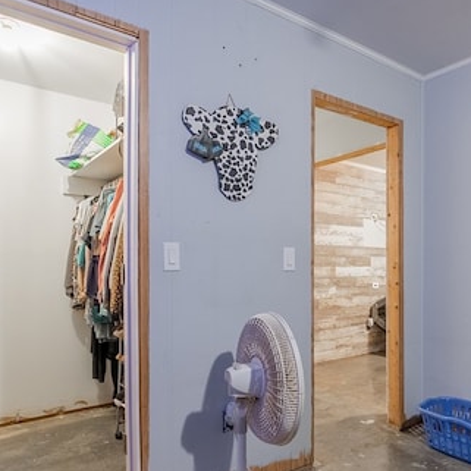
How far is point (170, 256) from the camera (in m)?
1.750
